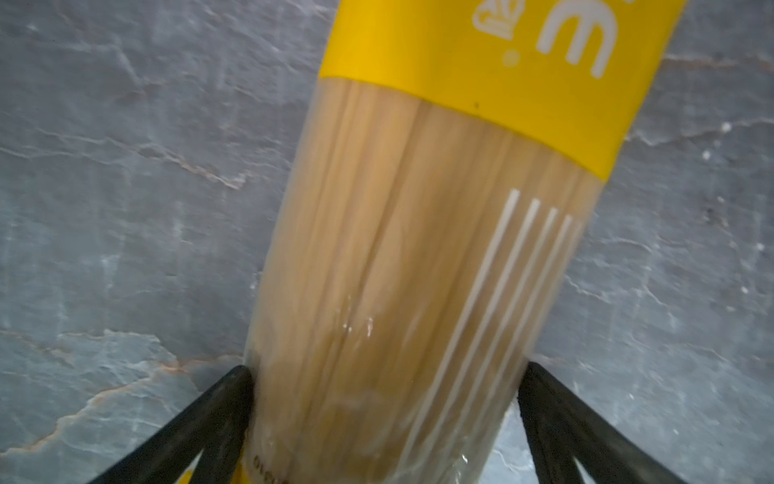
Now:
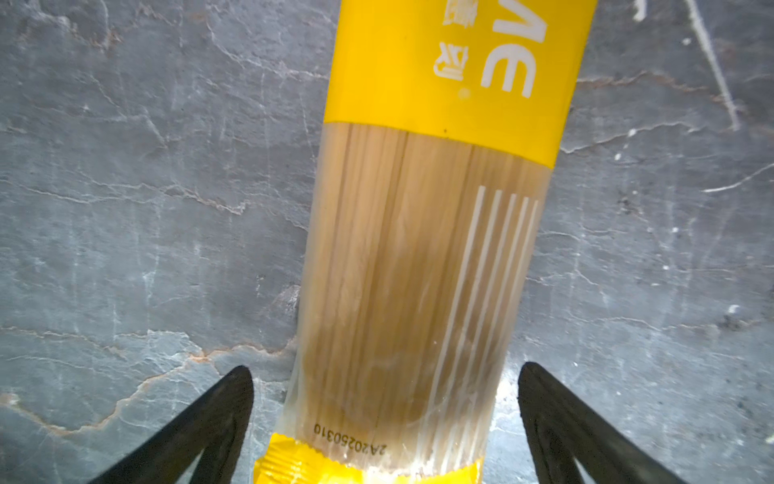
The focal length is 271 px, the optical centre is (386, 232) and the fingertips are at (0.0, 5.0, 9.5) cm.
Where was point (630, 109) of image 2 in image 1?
[728, 99]
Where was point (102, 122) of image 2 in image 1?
[56, 50]
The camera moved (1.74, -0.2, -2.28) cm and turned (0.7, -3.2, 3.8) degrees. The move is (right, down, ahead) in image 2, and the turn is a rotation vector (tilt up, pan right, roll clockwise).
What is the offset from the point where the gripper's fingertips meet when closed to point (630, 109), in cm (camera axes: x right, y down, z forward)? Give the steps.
Same point in image 1: (728, 99)
Lens distortion: small
Corrected for the turn = (728, 99) rotated by (-0.7, 3.2, -3.8) degrees = (757, 69)
Shift in x = 757 - 630 = 127 px
Pixels from centre = 757 - 386 = 371 px
Depth = (focal length * move right - pixels from centre * move ahead) / shift = (271 * 1.74 - 371 * (-2.28)) / 127 = (471.54 - (-845.88)) / 127 = 1317.42 / 127 = 10.4 cm
Right of the camera: about 9.4 cm
Down from the camera: about -4.4 cm
Offset = (right, down, depth) - fingertips = (9.4, -4.4, 10.4) - (0.0, 5.0, 9.5) = (9.4, -9.4, 0.9) cm
Would closing now pinch that exact spot? no
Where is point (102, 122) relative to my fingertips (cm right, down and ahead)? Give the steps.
Same point in image 1: (56, 50)
Lens distortion: small
Corrected for the turn = (56, 50) rotated by (-0.7, 3.2, -3.8) degrees = (83, 86)
Shift in y = 86 - 122 = -36 px
Pixels from centre = 86 - 232 = -146 px
Depth = (focal length * move down - pixels from centre * move ahead) / shift = (271 * (-0.2) - (-146) * (-2.28)) / (-36) = (-54.2 - 332.88) / (-36) = -387.08 / (-36) = 10.8 cm
Right of the camera: about -11.3 cm
Down from the camera: about -4.1 cm
Offset = (right, down, depth) - fingertips = (-11.3, -4.1, 10.8) - (0.0, 5.0, 9.5) = (-11.3, -9.1, 1.3) cm
Would closing now pinch that exact spot? no
